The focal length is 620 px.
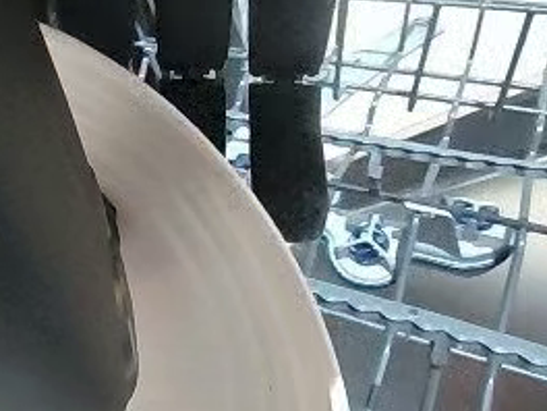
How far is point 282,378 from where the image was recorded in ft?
0.427

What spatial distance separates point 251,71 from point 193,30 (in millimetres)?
18

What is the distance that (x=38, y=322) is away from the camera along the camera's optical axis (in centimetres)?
6.7

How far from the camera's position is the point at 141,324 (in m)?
0.130

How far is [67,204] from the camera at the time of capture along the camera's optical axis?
66mm

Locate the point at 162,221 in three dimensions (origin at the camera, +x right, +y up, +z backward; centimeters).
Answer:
(-2.0, -0.3, -11.5)

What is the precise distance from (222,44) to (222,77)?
15 millimetres

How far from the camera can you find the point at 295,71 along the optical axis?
0.427 ft

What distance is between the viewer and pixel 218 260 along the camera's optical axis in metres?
0.119

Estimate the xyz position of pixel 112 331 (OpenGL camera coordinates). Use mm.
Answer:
(-22, -17, -83)

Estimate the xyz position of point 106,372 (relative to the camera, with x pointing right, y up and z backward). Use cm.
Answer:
(-2.3, -2.3, -8.4)

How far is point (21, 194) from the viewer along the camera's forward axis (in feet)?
0.188

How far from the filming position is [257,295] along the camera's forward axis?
12.3cm

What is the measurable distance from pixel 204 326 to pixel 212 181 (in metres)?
0.036

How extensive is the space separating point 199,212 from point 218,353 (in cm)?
3.6

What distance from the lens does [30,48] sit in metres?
0.058
